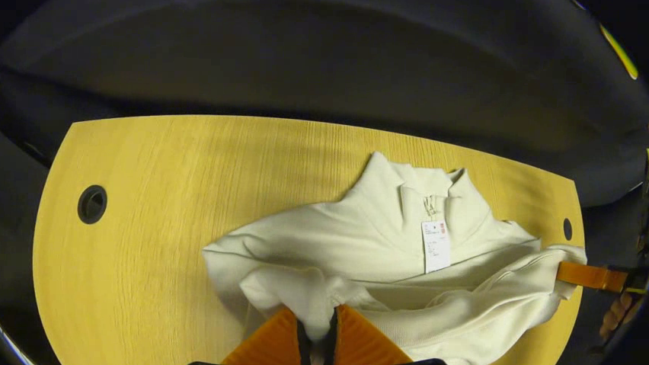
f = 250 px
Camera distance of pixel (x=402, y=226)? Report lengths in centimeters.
28.0 cm

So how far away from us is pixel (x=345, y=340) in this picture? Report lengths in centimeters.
9.0 cm

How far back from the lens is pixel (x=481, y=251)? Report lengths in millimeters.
280 mm

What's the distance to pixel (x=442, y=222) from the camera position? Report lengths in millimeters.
290 mm

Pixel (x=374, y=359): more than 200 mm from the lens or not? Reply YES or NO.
NO

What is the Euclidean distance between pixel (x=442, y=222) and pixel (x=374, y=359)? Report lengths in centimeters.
25.6 cm

